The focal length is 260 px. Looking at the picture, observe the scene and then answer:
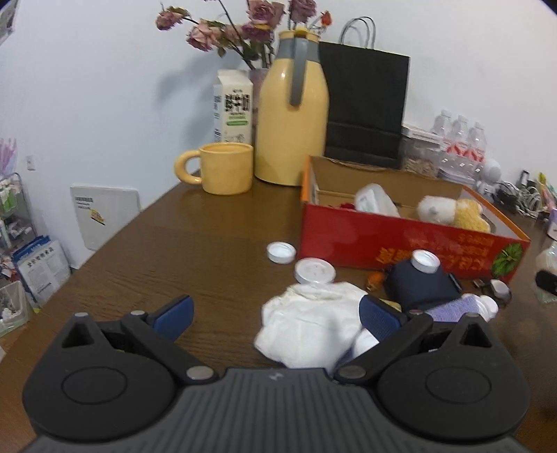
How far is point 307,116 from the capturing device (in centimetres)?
43.0

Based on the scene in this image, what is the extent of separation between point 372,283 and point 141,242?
0.27 meters

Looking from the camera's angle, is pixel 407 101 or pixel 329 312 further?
pixel 407 101

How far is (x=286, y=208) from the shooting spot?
1.324ft

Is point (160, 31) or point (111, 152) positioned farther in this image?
point (111, 152)

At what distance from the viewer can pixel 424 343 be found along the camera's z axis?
0.08m

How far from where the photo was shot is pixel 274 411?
46mm

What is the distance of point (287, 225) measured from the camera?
35.7cm

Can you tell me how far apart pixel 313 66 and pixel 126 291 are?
0.46 m

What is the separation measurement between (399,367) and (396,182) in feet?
1.44

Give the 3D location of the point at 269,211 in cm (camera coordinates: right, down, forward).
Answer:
(-1.1, -3.3, 39.2)

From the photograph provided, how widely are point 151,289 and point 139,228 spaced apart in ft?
0.44

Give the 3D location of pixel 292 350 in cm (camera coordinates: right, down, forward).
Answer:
(1.1, 8.1, 16.6)

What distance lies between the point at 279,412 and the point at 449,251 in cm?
28.0

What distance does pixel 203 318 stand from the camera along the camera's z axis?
0.669ft

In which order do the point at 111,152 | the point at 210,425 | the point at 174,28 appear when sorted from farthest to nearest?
1. the point at 111,152
2. the point at 174,28
3. the point at 210,425

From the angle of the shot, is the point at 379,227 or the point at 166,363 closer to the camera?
the point at 166,363

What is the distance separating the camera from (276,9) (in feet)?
1.22

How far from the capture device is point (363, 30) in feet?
1.66

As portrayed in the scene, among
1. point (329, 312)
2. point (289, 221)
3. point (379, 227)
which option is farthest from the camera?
point (289, 221)

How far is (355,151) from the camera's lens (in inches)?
22.54

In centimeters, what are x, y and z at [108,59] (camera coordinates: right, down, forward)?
(-59.1, -60.7, 61.3)

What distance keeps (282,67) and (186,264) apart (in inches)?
14.71
